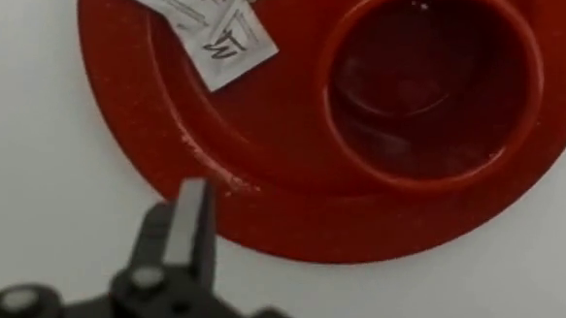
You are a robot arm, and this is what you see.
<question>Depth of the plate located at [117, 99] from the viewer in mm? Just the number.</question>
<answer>376</answer>
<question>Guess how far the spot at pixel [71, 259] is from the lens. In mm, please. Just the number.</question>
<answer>423</answer>
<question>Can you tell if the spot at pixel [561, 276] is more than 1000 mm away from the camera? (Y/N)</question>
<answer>N</answer>
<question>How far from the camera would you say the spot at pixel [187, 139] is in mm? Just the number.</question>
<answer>387</answer>
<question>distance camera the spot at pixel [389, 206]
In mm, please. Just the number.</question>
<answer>395</answer>
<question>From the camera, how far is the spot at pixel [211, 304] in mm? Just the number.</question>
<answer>108</answer>
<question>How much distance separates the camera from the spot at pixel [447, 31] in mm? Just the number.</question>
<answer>364</answer>
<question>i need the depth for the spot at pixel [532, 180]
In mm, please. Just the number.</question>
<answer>381</answer>
